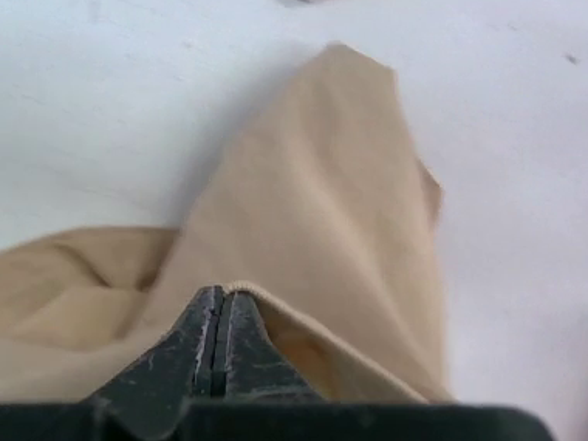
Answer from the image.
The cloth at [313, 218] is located 0.14 meters from the end effector's fingertips.
